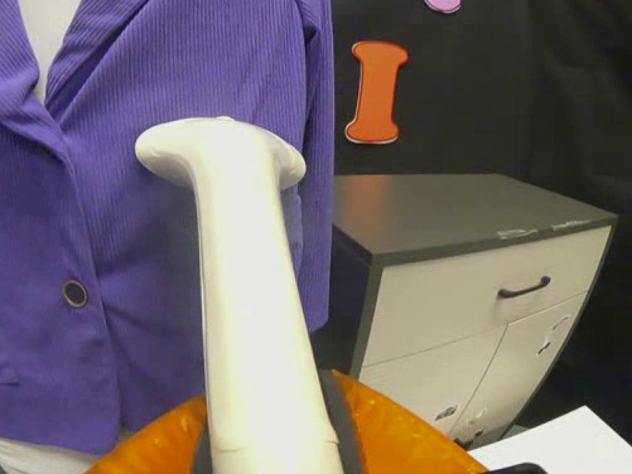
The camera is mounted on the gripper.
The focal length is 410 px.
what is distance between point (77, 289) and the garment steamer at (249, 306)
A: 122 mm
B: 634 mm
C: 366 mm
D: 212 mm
D
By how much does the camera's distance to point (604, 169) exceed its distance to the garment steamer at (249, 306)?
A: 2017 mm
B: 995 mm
B
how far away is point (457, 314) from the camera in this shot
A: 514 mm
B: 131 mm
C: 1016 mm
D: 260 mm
A
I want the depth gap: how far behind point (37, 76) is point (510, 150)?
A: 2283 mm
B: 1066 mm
B
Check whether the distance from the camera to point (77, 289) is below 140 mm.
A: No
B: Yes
A
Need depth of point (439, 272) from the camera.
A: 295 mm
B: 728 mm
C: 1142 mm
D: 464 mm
D
